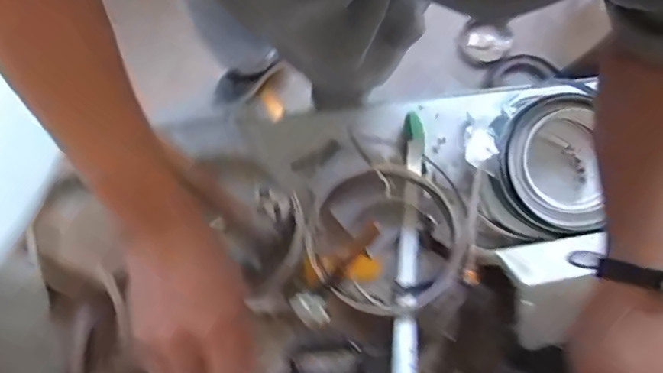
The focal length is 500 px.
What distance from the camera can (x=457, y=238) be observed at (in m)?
0.749

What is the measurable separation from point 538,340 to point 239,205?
18.36 inches

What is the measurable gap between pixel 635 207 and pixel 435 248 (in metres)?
0.542

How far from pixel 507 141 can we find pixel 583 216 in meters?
0.156

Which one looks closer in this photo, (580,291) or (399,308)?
(580,291)

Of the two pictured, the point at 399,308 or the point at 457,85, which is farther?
the point at 457,85

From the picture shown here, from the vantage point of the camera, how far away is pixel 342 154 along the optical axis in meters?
0.792

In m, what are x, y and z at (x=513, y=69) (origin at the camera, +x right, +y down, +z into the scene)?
(0.529, -0.341, 1.465)

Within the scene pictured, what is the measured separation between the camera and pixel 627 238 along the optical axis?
1.291 ft

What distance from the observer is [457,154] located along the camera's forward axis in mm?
865

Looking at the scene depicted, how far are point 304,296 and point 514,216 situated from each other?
350 millimetres

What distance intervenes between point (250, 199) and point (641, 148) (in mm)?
540

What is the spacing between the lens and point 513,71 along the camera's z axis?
1.461m

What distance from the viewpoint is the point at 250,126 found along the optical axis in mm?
829

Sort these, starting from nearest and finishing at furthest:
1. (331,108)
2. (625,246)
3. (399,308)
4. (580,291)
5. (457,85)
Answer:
(625,246) < (580,291) < (399,308) < (331,108) < (457,85)

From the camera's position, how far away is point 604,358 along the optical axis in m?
0.379

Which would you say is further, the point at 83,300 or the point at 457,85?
the point at 457,85

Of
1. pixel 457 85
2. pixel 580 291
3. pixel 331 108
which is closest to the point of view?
pixel 580 291

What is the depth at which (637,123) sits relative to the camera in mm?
408

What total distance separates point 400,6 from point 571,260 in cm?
39.7

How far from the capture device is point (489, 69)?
148.0 cm

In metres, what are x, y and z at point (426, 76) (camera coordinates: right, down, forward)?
(0.285, -0.328, 1.510)

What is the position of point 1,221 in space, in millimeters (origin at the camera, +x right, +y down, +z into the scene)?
(-307, 32, 468)
